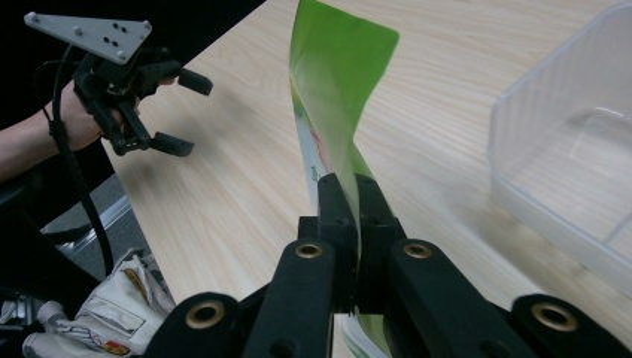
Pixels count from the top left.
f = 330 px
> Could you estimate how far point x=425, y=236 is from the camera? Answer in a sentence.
The estimated depth of point x=425, y=236 from the camera is 0.267 meters.
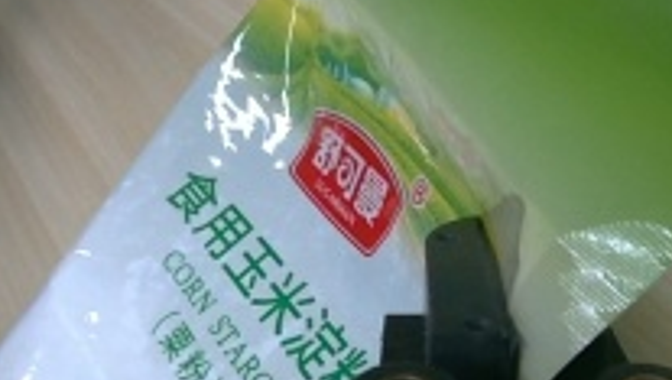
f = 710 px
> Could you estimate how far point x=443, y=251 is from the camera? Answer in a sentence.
The estimated depth of point x=443, y=251 from the camera is 0.094 meters.
